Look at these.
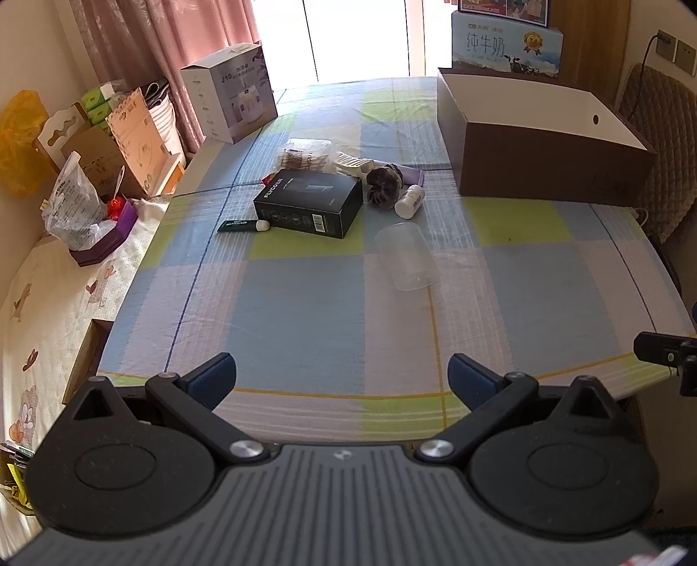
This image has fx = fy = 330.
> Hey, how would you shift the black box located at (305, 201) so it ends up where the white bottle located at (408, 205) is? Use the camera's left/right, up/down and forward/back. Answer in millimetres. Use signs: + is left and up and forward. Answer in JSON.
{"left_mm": -130, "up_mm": -3, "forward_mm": 3}
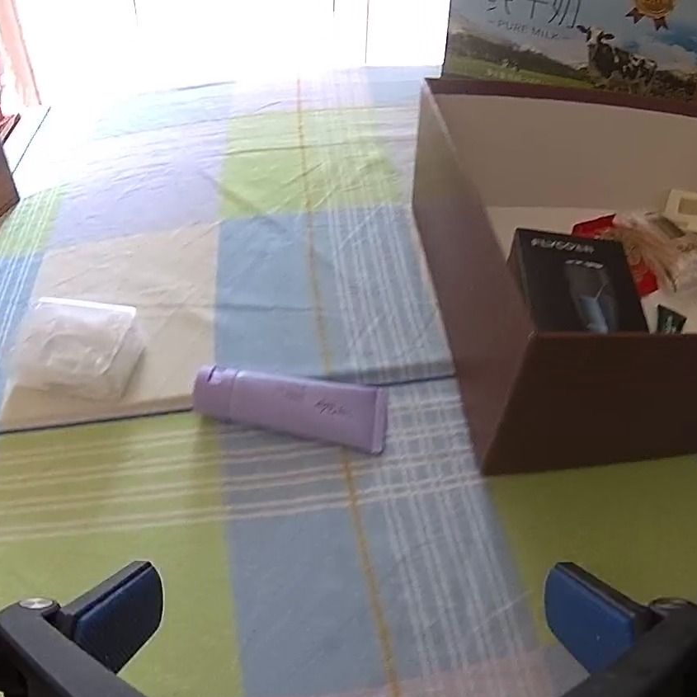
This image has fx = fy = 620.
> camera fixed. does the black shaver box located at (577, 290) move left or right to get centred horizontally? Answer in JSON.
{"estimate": "left"}
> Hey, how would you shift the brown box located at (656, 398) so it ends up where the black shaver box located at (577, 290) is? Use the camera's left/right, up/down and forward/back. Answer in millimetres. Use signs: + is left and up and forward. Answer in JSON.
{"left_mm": 14, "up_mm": 70, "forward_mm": 76}
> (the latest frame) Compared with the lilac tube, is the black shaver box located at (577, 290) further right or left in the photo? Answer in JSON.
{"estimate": "right"}
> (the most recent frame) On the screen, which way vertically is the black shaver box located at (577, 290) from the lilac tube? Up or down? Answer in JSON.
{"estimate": "up"}
